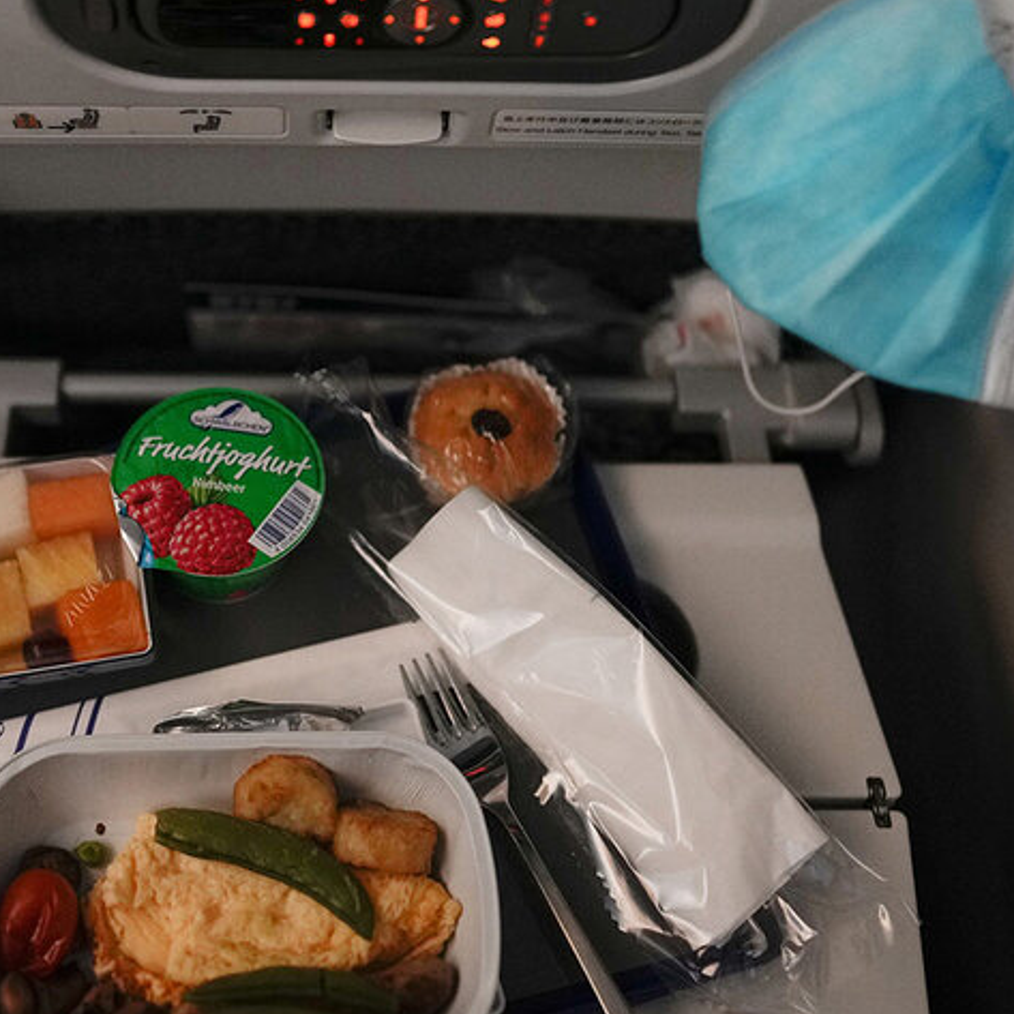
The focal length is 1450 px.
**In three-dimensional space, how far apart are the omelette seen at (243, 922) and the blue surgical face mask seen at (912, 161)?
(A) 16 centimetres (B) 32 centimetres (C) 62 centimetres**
B

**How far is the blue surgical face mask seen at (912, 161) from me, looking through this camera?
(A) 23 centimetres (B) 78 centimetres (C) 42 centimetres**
C

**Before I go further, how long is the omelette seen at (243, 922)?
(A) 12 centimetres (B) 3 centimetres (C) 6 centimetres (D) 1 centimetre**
A

